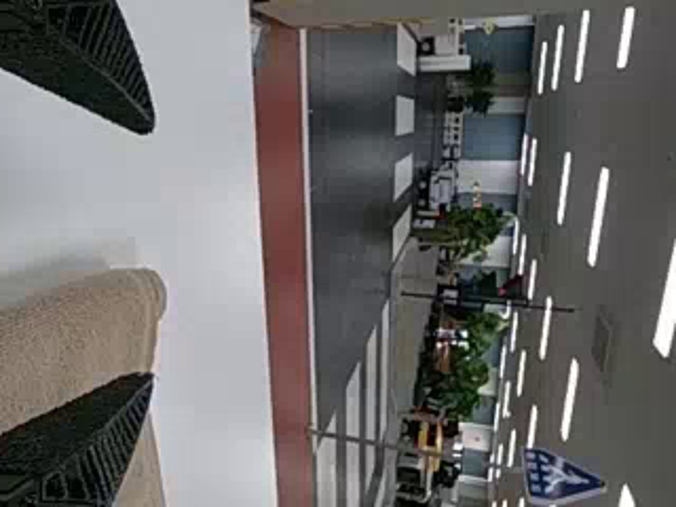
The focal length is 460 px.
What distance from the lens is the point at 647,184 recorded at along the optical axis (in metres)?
4.404

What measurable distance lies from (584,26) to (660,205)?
4729 mm

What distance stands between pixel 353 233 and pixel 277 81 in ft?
7.129

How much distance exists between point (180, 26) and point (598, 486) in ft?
11.451

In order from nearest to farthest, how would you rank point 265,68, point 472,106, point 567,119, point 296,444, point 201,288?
point 201,288 → point 265,68 → point 296,444 → point 567,119 → point 472,106

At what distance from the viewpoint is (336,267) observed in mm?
4137

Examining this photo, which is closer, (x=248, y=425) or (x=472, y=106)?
(x=248, y=425)

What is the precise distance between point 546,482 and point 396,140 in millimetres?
4796

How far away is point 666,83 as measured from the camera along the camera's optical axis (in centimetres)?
409.2

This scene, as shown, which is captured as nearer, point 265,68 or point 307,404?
point 265,68

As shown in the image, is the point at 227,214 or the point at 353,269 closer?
the point at 227,214

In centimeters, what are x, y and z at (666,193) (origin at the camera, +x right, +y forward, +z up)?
(287.3, 396.3, 52.7)

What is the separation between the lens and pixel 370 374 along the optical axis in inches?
229.67

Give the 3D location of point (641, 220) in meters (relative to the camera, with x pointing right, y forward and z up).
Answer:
(3.008, 4.505, 0.326)

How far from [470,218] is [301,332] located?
22.462 ft

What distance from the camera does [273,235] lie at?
2.805m

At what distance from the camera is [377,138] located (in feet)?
17.743

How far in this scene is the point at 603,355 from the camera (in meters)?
5.310

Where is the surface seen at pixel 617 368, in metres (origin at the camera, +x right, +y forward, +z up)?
(2.974, 4.830, -1.225)

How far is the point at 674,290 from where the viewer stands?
3.578 meters

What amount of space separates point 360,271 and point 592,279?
11.015 feet

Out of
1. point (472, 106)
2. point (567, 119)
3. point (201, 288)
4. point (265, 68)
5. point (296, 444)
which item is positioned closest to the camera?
point (201, 288)

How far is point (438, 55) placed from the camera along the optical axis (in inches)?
335.44
